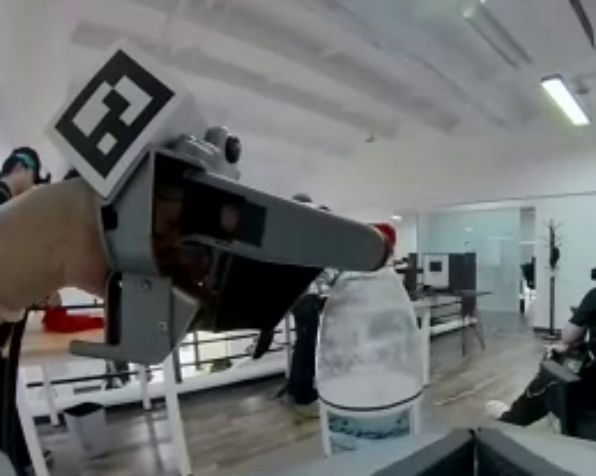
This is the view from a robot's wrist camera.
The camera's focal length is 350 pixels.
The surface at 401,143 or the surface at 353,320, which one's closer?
the surface at 353,320
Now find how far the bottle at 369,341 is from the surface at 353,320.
1.5 cm
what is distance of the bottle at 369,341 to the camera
18.2 cm
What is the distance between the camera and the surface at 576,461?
38.9 cm
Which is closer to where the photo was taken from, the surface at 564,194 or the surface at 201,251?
the surface at 201,251
